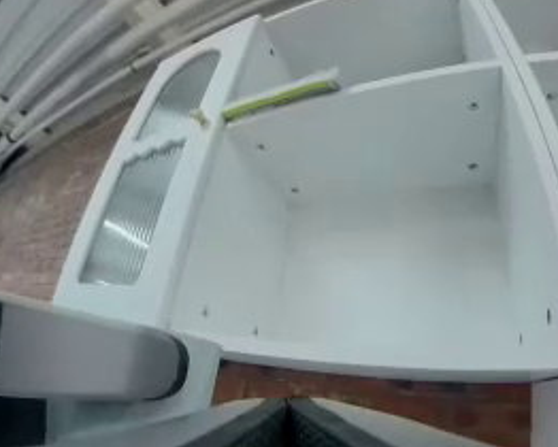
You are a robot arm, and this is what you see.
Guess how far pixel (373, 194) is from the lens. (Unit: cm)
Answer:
57.1 cm
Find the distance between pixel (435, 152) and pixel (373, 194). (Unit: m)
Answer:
0.150 m
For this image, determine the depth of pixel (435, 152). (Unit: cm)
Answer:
44.5 cm
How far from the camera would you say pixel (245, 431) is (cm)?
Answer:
8.2 cm
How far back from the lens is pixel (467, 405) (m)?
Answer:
0.401 m
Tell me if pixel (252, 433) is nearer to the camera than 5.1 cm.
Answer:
No
